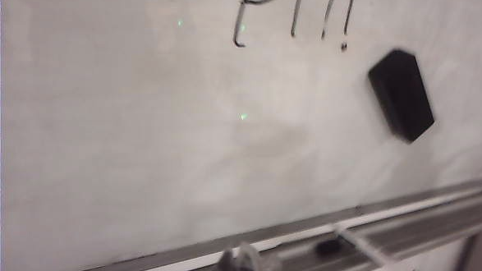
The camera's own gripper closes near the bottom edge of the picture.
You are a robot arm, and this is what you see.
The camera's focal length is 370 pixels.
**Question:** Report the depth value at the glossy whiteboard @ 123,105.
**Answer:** About 320 mm.

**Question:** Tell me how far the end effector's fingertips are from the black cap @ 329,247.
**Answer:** About 432 mm.

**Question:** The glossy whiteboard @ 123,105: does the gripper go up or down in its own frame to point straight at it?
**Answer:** Down.

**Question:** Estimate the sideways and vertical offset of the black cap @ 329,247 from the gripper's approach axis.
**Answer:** 86 mm right, then 314 mm down.

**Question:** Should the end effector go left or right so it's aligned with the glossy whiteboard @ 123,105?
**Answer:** Left.

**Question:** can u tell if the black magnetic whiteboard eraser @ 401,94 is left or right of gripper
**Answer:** Right.

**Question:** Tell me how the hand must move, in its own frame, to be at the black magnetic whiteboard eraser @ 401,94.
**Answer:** 163 mm right, then 116 mm down, then 337 mm forward.

